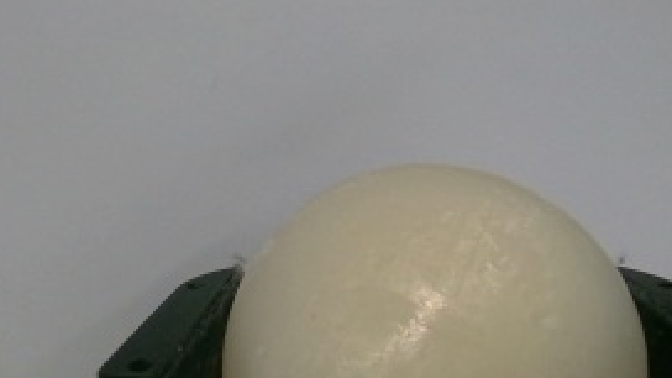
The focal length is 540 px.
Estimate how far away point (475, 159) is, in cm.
18.2
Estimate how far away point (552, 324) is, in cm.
7.2
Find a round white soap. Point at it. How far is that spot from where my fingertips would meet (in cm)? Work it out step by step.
Where the fingertips would meet: pixel (414, 307), depth ≈ 11.4 cm
Round white soap: pixel (436, 369), depth ≈ 7.0 cm
Forward = object depth − fingertip depth = 7.0 − 11.4 = -4.4 cm
Right of the fingertips ≈ -0.1 cm
Down from the fingertips ≈ 0.5 cm
Straight-line distance = √(forward² + right² + down²) = √((-4.4)² + (-0.1)² + 0.5²) = 4.4 cm
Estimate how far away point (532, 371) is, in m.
0.070
